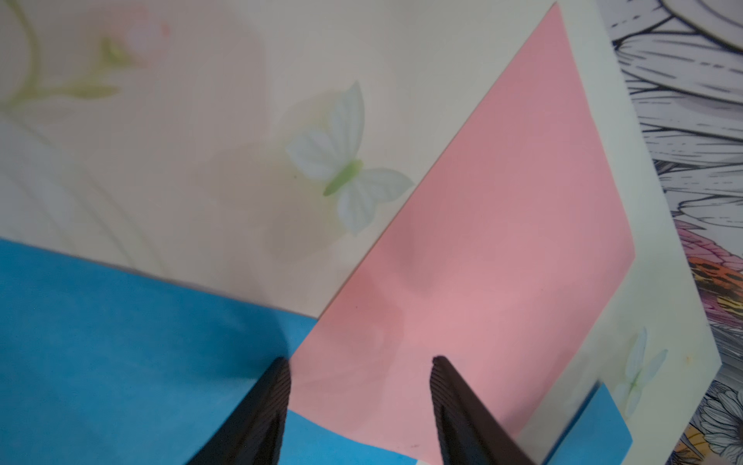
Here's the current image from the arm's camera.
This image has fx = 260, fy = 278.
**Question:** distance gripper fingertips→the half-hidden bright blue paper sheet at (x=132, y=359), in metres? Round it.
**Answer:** Looks like 0.07 metres.

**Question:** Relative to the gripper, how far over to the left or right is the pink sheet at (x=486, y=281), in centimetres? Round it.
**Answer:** 6 centimetres right, more or less.

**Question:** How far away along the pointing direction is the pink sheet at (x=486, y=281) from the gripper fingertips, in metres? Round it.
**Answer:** I'd say 0.04 metres.

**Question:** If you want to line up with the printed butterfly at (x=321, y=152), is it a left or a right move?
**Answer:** That's left.

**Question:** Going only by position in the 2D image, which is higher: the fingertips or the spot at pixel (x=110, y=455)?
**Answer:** In the 2D image, the fingertips appear higher than the spot at pixel (x=110, y=455).

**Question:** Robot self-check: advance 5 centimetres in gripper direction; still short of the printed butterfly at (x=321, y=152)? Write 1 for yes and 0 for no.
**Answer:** 0

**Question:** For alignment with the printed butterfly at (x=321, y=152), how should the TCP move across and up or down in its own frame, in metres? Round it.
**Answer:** It's 0.01 metres left and 0.07 metres up.

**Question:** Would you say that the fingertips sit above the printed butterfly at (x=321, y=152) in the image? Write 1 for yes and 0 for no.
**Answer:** 0.

